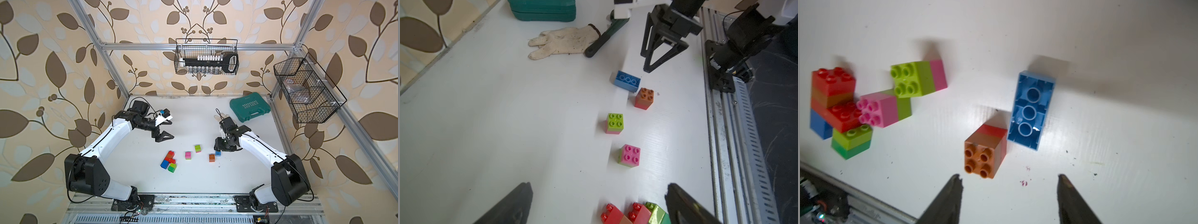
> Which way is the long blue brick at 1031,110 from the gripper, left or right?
Right
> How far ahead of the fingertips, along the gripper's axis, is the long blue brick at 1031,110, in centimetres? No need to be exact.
6 centimetres
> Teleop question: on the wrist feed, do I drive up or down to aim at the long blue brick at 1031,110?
Up
